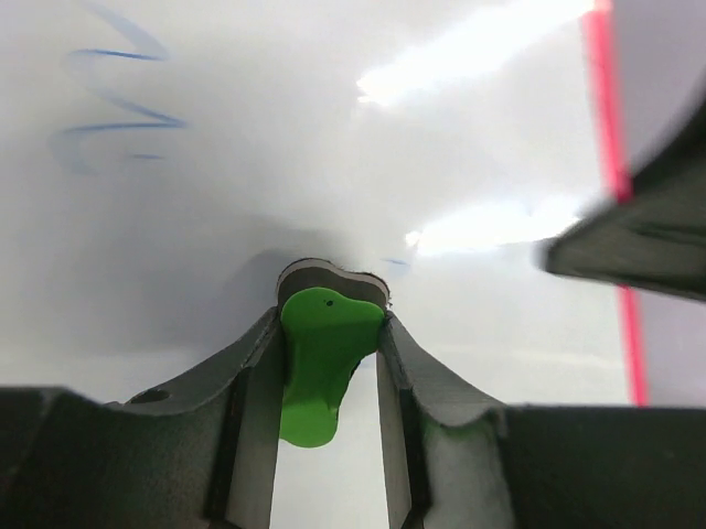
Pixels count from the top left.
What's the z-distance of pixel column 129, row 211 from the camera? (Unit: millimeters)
164 millimeters
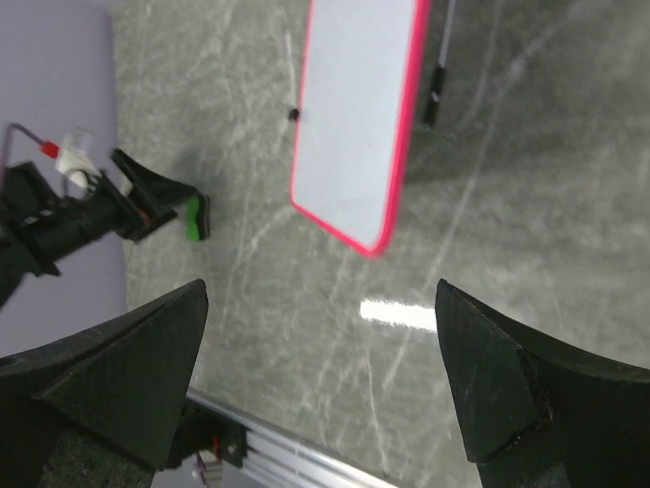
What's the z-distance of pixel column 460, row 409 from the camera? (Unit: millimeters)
119 millimeters
